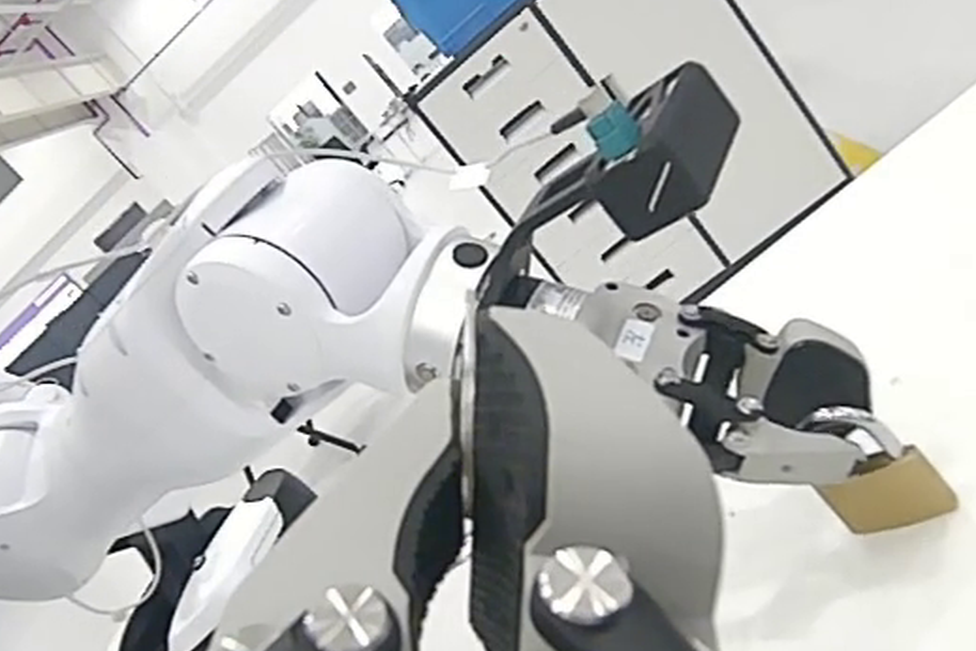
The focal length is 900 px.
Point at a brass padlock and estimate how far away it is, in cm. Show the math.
Pixel: (897, 492)
Opposite edges: (834, 512), (902, 444)
Span in pixels = sqrt((902 - 834)^2 + (512 - 444)^2) = 96 px
Physical span ≈ 3.8 cm
Depth = focal length * physical span / span in pixels = 900 * 3.8 / 96 = 35.6 cm
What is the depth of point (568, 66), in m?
2.024
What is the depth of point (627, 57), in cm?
200.7
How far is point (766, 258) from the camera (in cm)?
62.1
